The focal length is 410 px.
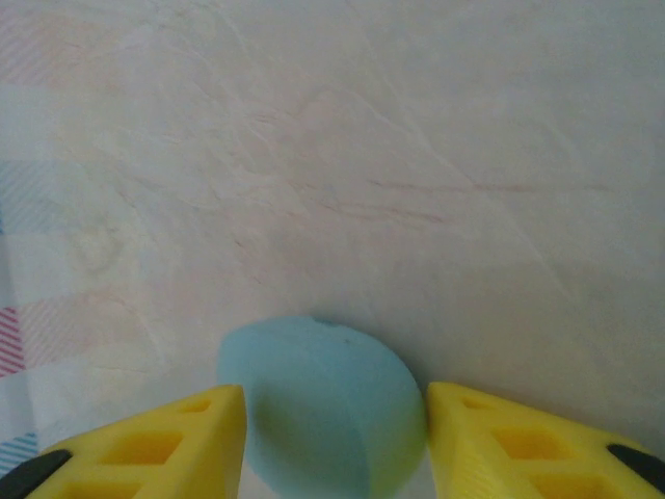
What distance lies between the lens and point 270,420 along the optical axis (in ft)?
0.320

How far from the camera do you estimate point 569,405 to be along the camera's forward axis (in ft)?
0.248

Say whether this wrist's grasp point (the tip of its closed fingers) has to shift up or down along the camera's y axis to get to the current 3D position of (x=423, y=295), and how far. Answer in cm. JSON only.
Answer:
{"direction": "up", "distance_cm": 2.5}

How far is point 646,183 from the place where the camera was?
0.207 ft

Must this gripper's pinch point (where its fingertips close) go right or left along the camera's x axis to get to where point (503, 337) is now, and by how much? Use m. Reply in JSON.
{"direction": "right", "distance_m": 0.034}

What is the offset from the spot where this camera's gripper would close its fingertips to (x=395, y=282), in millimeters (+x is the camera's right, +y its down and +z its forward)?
(15, -28, 6)

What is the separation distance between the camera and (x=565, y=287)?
0.073 meters

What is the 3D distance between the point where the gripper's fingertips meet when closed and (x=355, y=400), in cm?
1.1

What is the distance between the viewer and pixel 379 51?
92mm

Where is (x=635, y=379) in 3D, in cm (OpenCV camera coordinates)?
(5.2, 2.2, 6.8)

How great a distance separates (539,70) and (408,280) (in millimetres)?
49

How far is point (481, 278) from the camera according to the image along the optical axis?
0.275 feet

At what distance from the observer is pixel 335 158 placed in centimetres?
10.5

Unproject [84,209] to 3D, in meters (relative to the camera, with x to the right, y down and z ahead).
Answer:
(-0.147, -0.025, 0.245)

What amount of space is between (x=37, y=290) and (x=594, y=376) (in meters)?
0.426

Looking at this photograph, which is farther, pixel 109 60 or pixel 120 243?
pixel 120 243

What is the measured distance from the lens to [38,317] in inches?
14.93

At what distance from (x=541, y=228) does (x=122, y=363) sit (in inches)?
9.58

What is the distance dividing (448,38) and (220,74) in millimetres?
80

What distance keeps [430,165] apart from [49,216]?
1.037ft

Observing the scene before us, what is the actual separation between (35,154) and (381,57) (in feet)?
1.027

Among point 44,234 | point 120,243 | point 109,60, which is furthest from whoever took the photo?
point 44,234

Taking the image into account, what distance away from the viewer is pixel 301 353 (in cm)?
9.2

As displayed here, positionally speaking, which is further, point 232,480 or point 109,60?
point 109,60

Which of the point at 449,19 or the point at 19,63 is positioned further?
the point at 19,63

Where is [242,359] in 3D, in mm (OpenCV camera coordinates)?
(-22, 28, 105)

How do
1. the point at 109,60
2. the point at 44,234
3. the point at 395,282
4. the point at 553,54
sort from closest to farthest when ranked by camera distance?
1. the point at 553,54
2. the point at 395,282
3. the point at 109,60
4. the point at 44,234
